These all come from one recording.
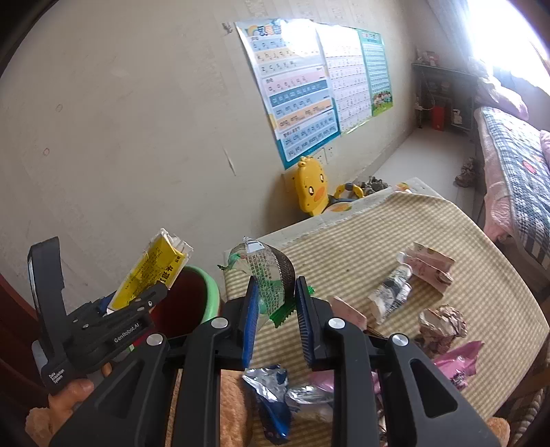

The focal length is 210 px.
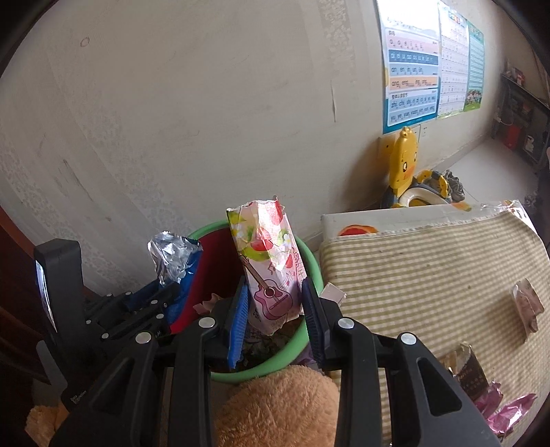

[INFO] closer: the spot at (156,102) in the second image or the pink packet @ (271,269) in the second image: The pink packet @ (271,269) in the second image
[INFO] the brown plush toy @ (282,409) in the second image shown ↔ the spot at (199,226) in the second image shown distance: 465 millimeters
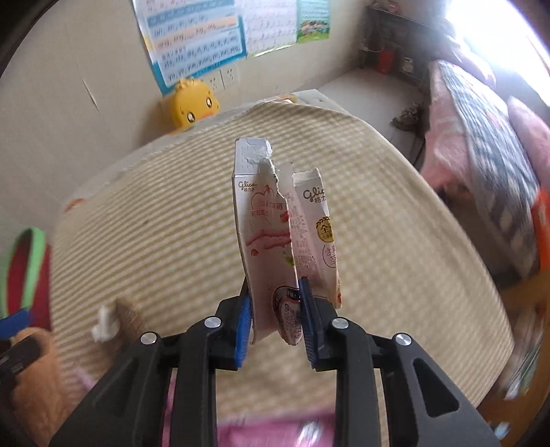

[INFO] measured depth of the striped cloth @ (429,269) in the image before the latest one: 245 millimeters
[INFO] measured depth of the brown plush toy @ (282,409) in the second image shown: 137 millimeters
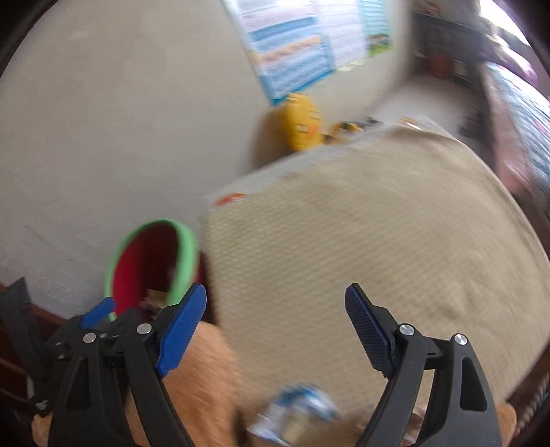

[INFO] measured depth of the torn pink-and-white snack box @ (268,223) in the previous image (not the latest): 95 millimeters
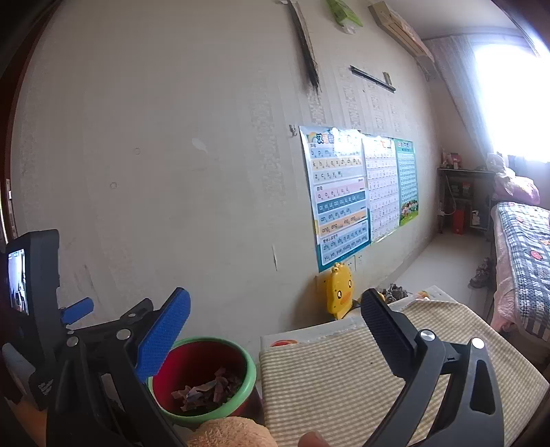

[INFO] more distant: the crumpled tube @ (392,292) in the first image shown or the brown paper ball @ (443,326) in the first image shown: The crumpled tube
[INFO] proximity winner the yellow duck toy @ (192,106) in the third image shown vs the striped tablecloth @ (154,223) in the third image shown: The striped tablecloth
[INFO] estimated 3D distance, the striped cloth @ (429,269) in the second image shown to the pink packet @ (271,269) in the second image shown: 265 millimeters
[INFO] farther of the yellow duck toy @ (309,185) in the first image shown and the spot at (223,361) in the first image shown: The yellow duck toy @ (309,185) in the first image shown
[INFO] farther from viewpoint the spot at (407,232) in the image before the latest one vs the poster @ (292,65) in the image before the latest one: The poster @ (292,65) in the image before the latest one
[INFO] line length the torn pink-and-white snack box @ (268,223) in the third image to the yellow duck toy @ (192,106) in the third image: 646 millimeters
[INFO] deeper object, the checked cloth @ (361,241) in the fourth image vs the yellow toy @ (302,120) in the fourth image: The yellow toy
